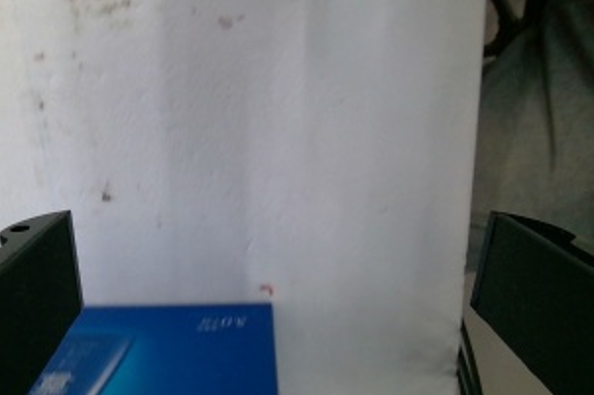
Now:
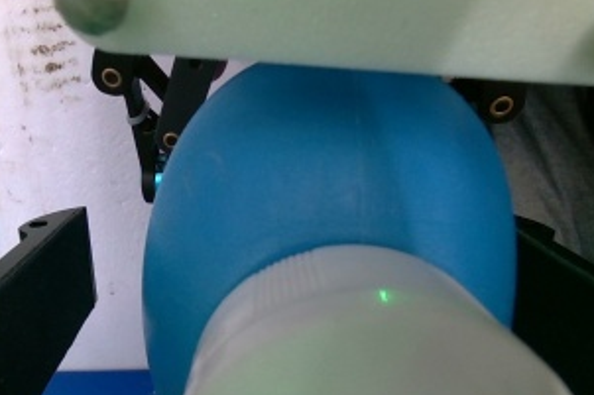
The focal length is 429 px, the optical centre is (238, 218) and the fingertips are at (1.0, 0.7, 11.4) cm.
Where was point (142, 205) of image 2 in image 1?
[191, 133]
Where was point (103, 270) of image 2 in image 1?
[151, 201]
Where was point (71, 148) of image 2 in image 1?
[121, 75]
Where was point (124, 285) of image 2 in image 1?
[172, 218]
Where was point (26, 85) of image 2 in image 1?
[77, 10]
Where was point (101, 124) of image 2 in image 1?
[150, 50]
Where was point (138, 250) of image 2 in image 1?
[186, 180]
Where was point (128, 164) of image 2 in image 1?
[178, 90]
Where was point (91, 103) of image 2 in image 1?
[141, 27]
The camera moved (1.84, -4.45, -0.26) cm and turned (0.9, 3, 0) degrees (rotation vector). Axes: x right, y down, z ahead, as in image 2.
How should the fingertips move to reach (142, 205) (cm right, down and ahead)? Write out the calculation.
Same point in image 1: (191, 133)
Lens distortion: small
With the camera's turn undone = (191, 133) rotated by (-0.9, -3, 0) degrees = (168, 139)
Disparity in y = 139 - 205 = -66 px
Pixels from centre = 139 - 218 = -79 px
Depth = (focal length * move down - pixels from centre * move ahead) / disparity = (429 * (-4.45) - (-79) * (-0.26)) / (-66) = (-1909.05 - 20.54) / (-66) = -1929.59 / (-66) = 29.2 cm
Right of the camera = (x - centre x) * depth / focal length = (142 - 238) * 29.2 / 429 = -6.5 cm
Down from the camera = (y - centre y) * depth / focal length = (205 - 218) * 29.2 / 429 = -0.9 cm
From the fingertips = (right, down, depth) - fingertips = (-6.5, -0.9, 29.2) - (1.0, 0.7, 11.4) = (-7.5, -1.6, 17.8) cm
Between the fingers? no
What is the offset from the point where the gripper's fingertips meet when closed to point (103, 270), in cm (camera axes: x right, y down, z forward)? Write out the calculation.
Same point in image 1: (151, 201)
Lens distortion: small
With the camera's turn undone = (151, 201) rotated by (-0.9, -3, 0) degrees = (127, 208)
Disparity in y = 208 - 270 = -62 px
Pixels from centre = 208 - 218 = -10 px
Depth = (focal length * move down - pixels from centre * move ahead) / disparity = (429 * (-4.45) - (-10) * (-0.26)) / (-62) = (-1909.05 - 2.6) / (-62) = -1911.65 / (-62) = 30.8 cm
Right of the camera = (x - centre x) * depth / focal length = (103 - 238) * 30.8 / 429 = -9.7 cm
Down from the camera = (y - centre y) * depth / focal length = (270 - 218) * 30.8 / 429 = 3.7 cm
From the fingertips = (right, down, depth) - fingertips = (-9.7, 3.7, 30.8) - (1.0, 0.7, 11.4) = (-10.7, 3.0, 19.4) cm
Between the fingers? no
